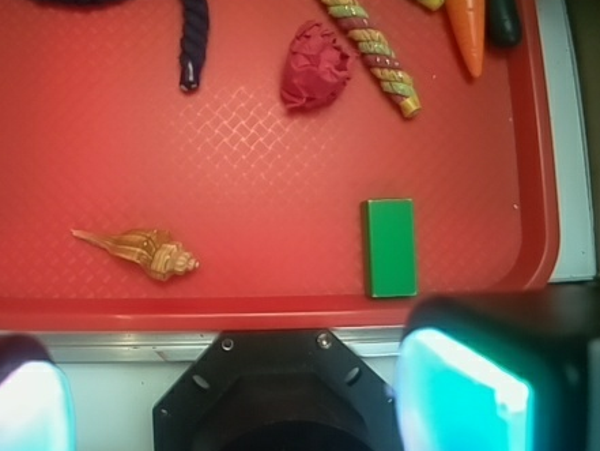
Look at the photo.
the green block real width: 31mm.
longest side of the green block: 61mm.
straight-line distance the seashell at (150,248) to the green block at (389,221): 152mm.
